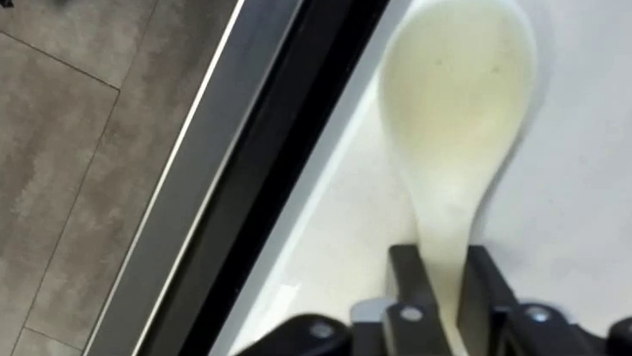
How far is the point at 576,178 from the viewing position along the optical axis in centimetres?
16.6

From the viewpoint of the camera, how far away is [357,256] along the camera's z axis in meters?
0.171

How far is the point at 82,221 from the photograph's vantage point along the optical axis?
106.7cm

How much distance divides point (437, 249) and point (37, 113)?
989 mm

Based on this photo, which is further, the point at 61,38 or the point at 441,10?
the point at 61,38

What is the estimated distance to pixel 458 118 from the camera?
159mm

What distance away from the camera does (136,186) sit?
1.055 metres

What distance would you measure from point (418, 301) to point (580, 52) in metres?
0.077

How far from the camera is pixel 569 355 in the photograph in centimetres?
10.8

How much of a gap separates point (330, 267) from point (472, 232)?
4.0 centimetres

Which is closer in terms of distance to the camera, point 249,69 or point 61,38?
point 249,69

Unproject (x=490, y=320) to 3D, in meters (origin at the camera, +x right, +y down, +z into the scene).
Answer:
(0.038, 0.031, 0.134)

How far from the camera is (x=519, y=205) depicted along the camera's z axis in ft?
0.551

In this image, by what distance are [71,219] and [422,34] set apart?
3.332ft

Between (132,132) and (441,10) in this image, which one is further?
(132,132)

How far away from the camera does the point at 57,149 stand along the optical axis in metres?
1.037

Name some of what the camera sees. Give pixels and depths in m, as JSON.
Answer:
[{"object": "spoon", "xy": [453, 147], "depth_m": 0.160}, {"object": "counter", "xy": [625, 206], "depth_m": 0.168}]

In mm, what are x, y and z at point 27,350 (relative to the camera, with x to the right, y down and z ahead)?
(-523, 312, 1124)
